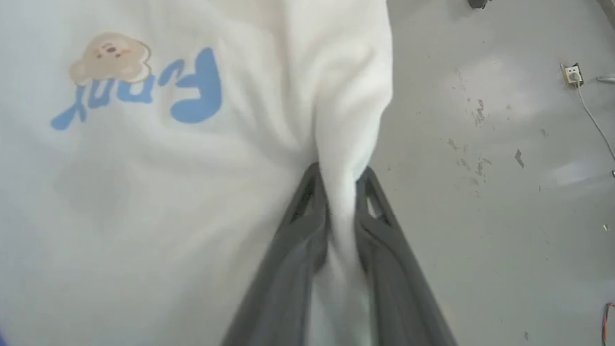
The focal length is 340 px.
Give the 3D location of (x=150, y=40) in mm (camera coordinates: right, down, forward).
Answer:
(-58, -49, 126)

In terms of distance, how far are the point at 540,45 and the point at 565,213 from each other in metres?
0.746

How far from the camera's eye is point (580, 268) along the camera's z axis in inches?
40.48

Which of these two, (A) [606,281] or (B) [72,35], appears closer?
(B) [72,35]

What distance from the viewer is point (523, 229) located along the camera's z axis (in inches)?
36.10

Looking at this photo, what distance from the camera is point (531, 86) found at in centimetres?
119.3

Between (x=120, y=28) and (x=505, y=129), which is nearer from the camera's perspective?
(x=120, y=28)

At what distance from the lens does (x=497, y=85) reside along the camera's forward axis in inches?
41.62

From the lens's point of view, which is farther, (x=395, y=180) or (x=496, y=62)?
(x=496, y=62)

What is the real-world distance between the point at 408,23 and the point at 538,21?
942 millimetres

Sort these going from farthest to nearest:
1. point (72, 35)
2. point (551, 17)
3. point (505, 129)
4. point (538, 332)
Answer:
point (551, 17), point (505, 129), point (538, 332), point (72, 35)

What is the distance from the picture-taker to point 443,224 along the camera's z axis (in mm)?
759

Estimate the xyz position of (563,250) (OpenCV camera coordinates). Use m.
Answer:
(0.764, 0.232, 0.999)

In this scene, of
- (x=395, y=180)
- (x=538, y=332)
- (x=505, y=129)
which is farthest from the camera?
(x=505, y=129)

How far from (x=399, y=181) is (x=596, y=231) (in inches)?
37.14

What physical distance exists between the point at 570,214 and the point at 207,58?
1.325 meters

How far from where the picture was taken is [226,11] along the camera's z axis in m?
0.126

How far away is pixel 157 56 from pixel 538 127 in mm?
1327

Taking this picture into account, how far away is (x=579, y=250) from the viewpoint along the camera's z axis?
41.48 inches

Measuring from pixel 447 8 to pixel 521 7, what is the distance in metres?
0.614

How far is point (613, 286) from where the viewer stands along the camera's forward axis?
1120mm

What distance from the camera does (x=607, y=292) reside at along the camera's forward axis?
1086 millimetres

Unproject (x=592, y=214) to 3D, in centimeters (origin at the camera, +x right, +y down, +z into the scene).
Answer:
(101.5, 15.1, 117.0)
